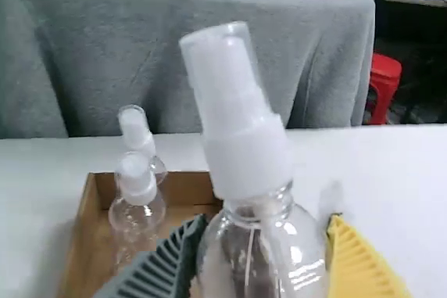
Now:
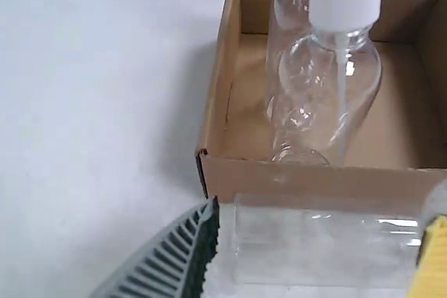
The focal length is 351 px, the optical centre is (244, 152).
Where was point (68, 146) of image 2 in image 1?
out of view
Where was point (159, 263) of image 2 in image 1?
on the gripper
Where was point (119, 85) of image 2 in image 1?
[9, 272]
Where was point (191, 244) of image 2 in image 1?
on the gripper
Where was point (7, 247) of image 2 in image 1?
out of view
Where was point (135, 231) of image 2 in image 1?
out of view
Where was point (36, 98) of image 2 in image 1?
out of view
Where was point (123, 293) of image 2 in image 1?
on the gripper
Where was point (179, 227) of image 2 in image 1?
on the gripper
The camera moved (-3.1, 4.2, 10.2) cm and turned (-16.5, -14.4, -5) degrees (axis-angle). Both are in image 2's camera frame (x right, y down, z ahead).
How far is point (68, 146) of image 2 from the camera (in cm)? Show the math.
In image 1: out of view, so can't triangulate
Estimated depth ≈ 22.9 cm
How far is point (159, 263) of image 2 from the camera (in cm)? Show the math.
In image 1: it moves with the camera, so can't triangulate
Estimated depth ≈ 9.6 cm
